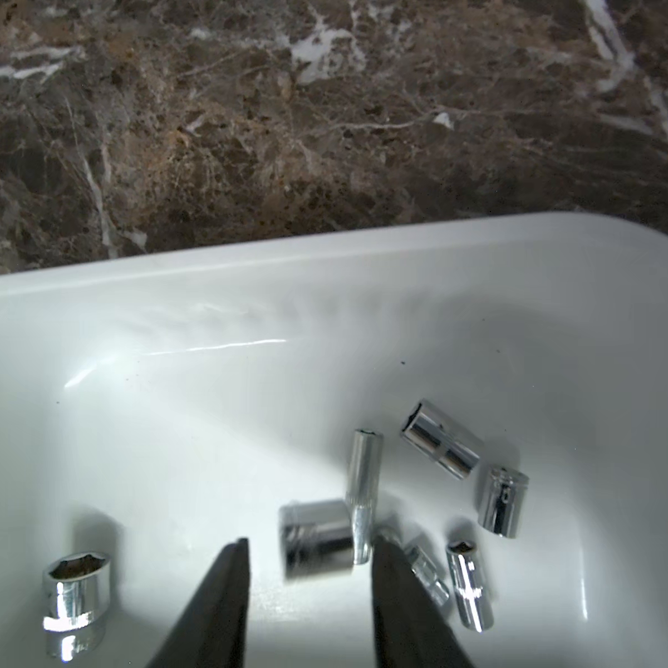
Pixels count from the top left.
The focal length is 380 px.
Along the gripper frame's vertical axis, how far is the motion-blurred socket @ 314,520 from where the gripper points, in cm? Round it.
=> 4 centimeters down
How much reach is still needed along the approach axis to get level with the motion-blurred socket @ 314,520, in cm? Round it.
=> 4 centimeters
